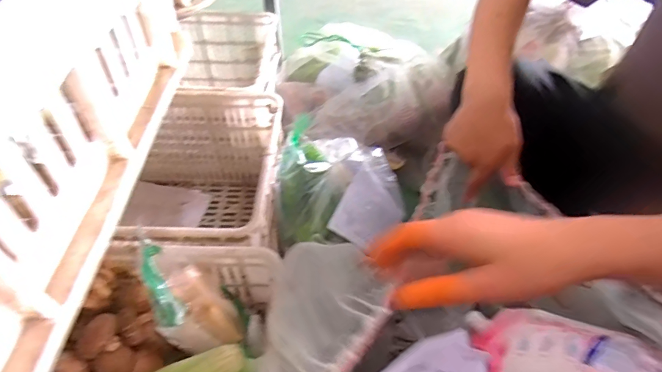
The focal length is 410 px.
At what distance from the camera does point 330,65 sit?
1012mm

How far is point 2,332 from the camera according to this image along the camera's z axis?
125 mm

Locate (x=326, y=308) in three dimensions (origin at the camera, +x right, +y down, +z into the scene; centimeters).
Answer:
(-0.5, 13.4, 45.0)

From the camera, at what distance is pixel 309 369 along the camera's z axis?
375 mm

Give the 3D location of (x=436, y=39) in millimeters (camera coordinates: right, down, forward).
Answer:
(376, -524, 1463)

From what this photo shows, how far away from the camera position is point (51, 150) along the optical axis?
0.476 feet

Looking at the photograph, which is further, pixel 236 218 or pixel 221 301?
pixel 236 218

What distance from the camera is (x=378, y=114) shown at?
96.3cm

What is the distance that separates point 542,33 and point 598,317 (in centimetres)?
61.0

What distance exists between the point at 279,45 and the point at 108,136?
949 millimetres

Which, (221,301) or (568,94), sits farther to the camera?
(568,94)

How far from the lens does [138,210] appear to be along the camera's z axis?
0.951 m

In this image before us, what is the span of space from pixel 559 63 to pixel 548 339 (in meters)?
0.614

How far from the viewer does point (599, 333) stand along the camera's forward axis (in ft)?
1.734

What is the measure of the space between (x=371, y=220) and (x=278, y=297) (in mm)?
263

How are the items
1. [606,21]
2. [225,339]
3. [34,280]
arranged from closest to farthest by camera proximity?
[34,280], [225,339], [606,21]

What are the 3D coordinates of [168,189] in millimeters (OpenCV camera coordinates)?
(-392, 8, 989)

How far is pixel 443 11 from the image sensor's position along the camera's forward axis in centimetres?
153.8

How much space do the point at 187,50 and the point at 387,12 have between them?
156.0 cm

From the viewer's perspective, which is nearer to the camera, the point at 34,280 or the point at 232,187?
the point at 34,280

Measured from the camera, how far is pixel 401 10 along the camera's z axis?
1.638 m

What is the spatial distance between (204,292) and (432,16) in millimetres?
1404

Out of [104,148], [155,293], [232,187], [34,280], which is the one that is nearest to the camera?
[34,280]
